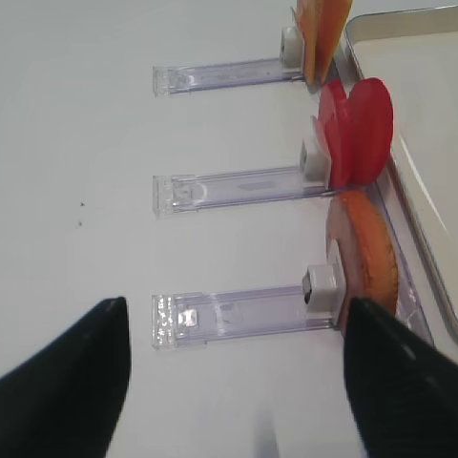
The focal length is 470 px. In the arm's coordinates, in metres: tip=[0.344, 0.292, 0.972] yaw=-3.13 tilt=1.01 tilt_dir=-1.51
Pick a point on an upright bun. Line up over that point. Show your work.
Upright bun: pixel (368, 256)
Spot straight below the gripper: (265, 450)
Offset right in the picture ≈ 0.062 m
Offset up in the picture ≈ 0.074 m
Picture right, in the arm's axes = (cos(yaw), sin(yaw)) = (cos(-3.13), sin(-3.13)) = (-1.000, -0.012)
Picture up, in the arm's axes = (-sin(yaw), cos(yaw)) = (0.012, -1.000)
Move = offset right * picture right + offset up * picture up = 0.062 * (-1.000, -0.012) + 0.074 * (0.012, -1.000) = (-0.061, -0.075) m
Target = tip + move = (0.344, 0.292) + (-0.061, -0.075) = (0.283, 0.217) m
Length of the move = sqrt((-0.061)^2 + (-0.075)^2) = 0.097 m
Lined up before the move (within 0.02 m)? 0.097 >= 0.02, so no
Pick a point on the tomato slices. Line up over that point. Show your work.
Tomato slices: pixel (359, 129)
Spot straight below the gripper: (265, 450)
Offset right in the picture ≈ 0.079 m
Offset up in the picture ≈ 0.190 m
Picture right, in the arm's axes = (cos(yaw), sin(yaw)) = (cos(-3.13), sin(-3.13)) = (-1.000, -0.012)
Picture up, in the arm's axes = (-sin(yaw), cos(yaw)) = (0.012, -1.000)
Move = offset right * picture right + offset up * picture up = 0.079 * (-1.000, -0.012) + 0.190 * (0.012, -1.000) = (-0.077, -0.191) m
Target = tip + move = (0.344, 0.292) + (-0.077, -0.191) = (0.267, 0.101) m
Length of the move = sqrt((-0.077)^2 + (-0.191)^2) = 0.206 m
Lined up before the move (within 0.02 m)? 0.206 >= 0.02, so no
